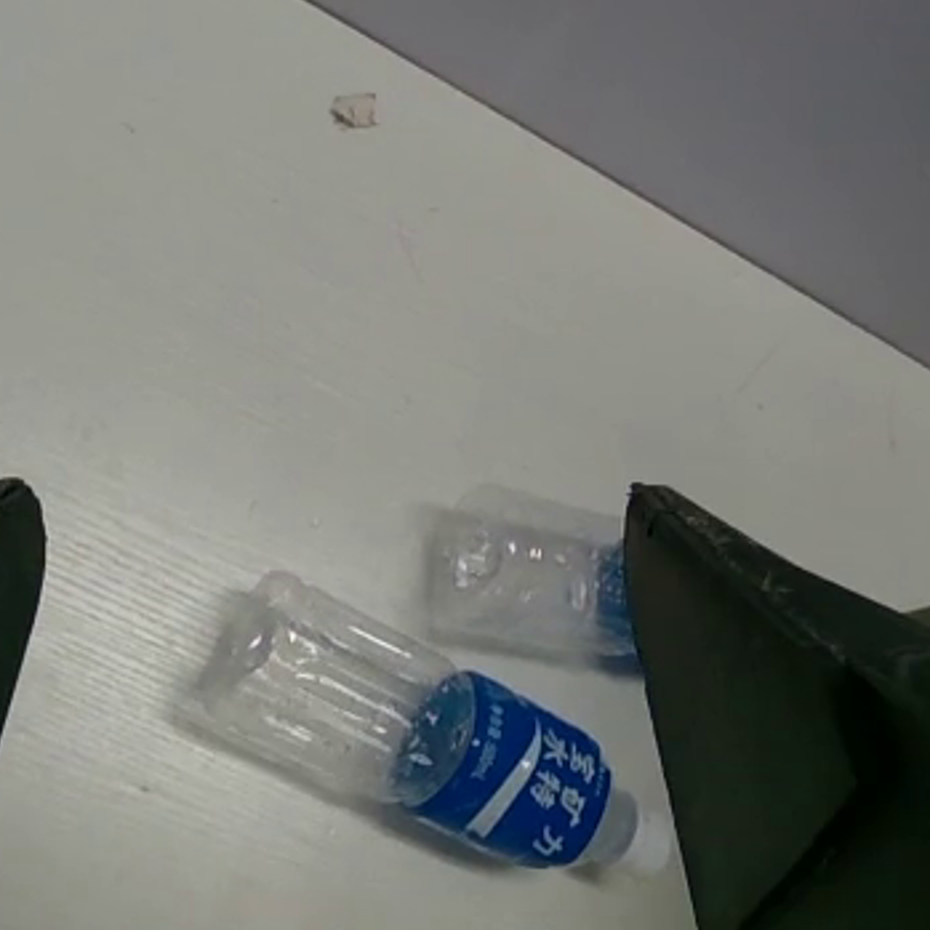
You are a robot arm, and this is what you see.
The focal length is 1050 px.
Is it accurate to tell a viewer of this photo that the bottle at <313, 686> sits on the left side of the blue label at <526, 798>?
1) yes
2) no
1
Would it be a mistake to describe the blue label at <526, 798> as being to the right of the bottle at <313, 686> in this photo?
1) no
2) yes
1
